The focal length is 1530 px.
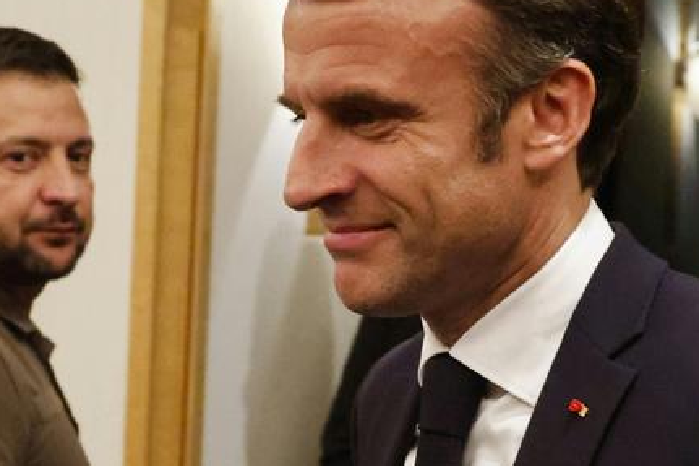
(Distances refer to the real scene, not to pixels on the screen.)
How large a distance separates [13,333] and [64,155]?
338 mm

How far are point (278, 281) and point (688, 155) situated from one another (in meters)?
1.03

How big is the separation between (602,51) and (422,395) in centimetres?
34

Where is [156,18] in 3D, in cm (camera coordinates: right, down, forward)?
(-36, -40, 287)

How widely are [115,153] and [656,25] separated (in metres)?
1.34

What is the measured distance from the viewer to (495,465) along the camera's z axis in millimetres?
1279

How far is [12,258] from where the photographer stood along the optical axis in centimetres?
242

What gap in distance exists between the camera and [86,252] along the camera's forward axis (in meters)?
2.94

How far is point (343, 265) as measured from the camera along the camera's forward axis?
49.0 inches

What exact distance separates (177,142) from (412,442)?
156cm

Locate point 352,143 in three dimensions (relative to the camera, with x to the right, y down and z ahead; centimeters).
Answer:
(0, -7, 124)

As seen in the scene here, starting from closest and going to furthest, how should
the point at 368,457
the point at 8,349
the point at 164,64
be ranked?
the point at 368,457 < the point at 8,349 < the point at 164,64

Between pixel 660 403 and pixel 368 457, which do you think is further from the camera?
pixel 368 457

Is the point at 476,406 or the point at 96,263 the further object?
the point at 96,263

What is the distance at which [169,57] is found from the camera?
9.45ft

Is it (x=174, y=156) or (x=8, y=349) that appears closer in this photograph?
(x=8, y=349)

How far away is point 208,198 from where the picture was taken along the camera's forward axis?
2.92 metres

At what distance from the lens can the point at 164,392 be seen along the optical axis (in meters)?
2.93

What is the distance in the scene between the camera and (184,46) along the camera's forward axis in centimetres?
288

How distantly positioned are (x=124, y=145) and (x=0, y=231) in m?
0.52

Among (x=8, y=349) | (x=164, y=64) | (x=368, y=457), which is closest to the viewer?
(x=368, y=457)

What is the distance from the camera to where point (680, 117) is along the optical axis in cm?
355

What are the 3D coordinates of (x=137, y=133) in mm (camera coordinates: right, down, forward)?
(-404, -188, 2898)
